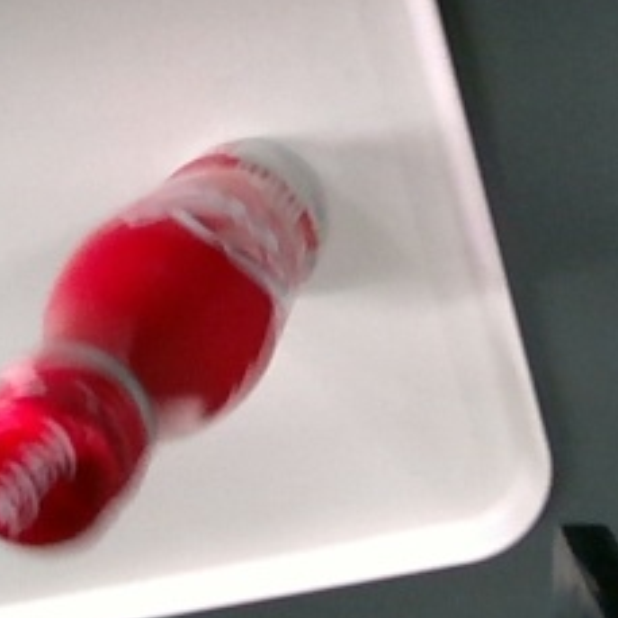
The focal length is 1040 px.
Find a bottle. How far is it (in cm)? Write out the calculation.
Location: (168, 306)
Edge pixels: (66, 267), (215, 416)
Apparent span = sqrt((215 - 66)^2 + (416 - 267)^2) = 211 px
Actual span: about 5.0 cm
Distance = focal length * actual span / apparent span = 1040 * 5.0 / 211 = 24.6 cm
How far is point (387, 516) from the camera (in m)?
0.343
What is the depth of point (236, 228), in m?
0.265
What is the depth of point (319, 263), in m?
0.328
